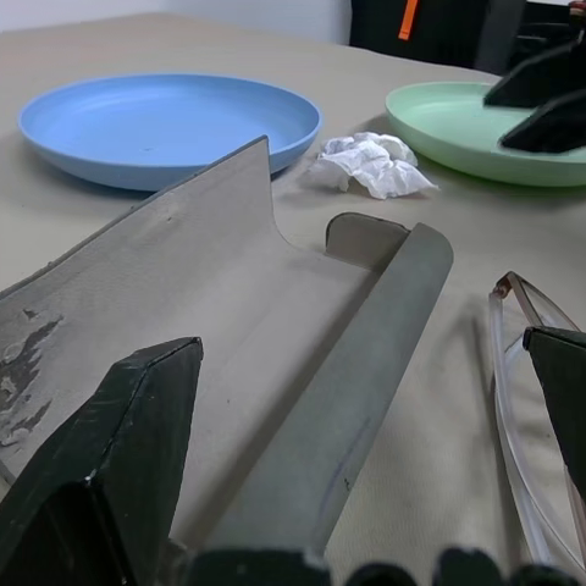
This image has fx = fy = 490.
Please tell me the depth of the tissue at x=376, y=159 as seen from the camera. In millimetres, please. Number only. 280
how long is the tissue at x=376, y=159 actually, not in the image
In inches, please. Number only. 2.6
